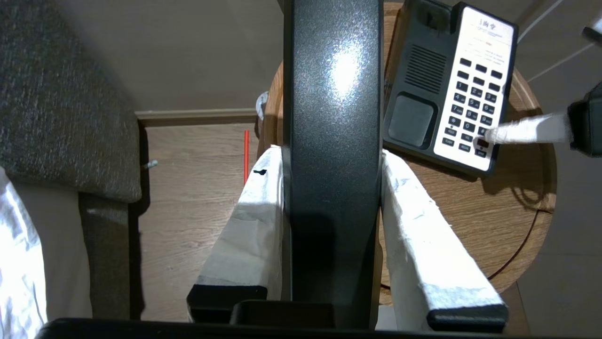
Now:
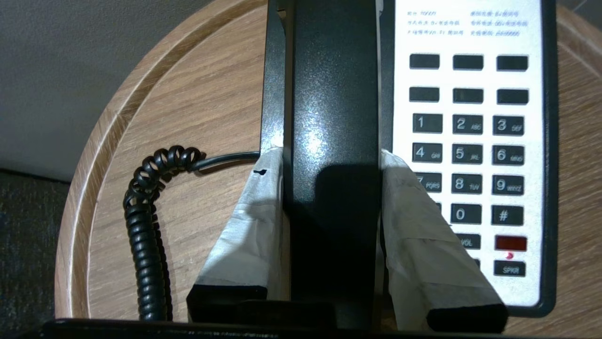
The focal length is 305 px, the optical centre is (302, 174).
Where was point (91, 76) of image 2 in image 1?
[223, 19]
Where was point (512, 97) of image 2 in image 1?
[494, 87]
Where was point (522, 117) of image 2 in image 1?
[496, 95]
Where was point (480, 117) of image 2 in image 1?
[481, 90]
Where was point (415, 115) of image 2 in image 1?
[458, 81]
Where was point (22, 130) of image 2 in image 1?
[142, 39]
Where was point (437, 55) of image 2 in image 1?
[470, 61]
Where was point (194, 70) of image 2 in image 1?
hidden
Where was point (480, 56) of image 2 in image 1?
[486, 68]
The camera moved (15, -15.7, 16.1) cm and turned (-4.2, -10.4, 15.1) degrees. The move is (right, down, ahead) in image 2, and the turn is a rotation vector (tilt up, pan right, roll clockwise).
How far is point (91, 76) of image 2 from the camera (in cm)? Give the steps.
Match in image 1: (223, 19)
Lens distortion: small
Corrected for the turn = (223, 19) rotated by (4.2, 10.4, -15.1) degrees = (238, 16)
Disparity in x = 238 − 91 = 147 px
Pixels from centre = 238 − 302 = -64 px
Depth = (focal length × move right − pixels from centre × move ahead) ÷ disparity = (305 × 15 − (-64) × 16.1) ÷ 147 = (4575 − (-1030.4)) ÷ 147 = 5605.4 ÷ 147 = 38.1 cm
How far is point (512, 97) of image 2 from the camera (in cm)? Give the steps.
Match in image 1: (494, 87)
Lens distortion: small
Corrected for the turn = (494, 87) rotated by (4.2, 10.4, -15.1) degrees = (550, -16)
Disparity in y = -16 − 97 = -113 px
Pixels from centre = -16 − 174 = -190 px
Depth = (focal length × move down − pixels from centre × move ahead) ÷ disparity = (305 × (-15.7) − (-190) × 16.1) ÷ (-113) = (-4788.5 − (-3059)) ÷ (-113) = -1729.5 ÷ (-113) = 15.3 cm
